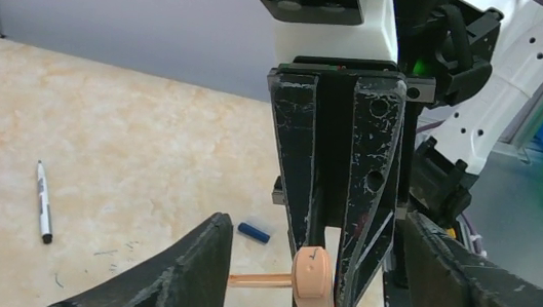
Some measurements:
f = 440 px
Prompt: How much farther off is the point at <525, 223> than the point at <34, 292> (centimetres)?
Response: 20.5

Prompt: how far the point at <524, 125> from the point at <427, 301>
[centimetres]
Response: 85.1

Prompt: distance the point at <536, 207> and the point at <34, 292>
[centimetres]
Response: 73.1

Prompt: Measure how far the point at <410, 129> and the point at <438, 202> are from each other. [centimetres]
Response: 32.2

